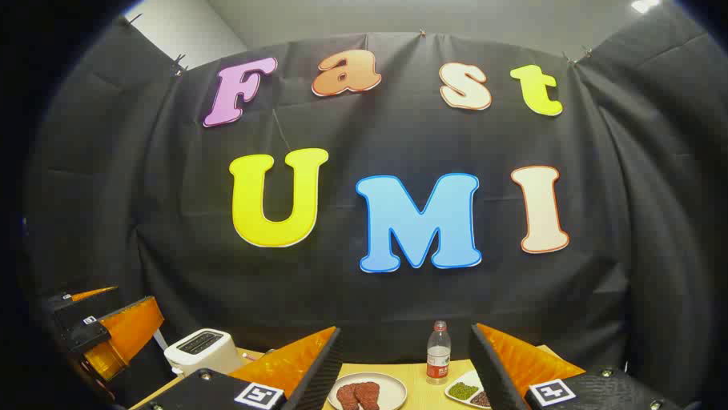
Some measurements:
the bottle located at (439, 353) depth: 0.500 metres
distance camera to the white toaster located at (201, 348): 0.420 metres
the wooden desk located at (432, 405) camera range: 0.403 metres
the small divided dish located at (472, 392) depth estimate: 0.408 metres
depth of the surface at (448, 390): 0.440 metres
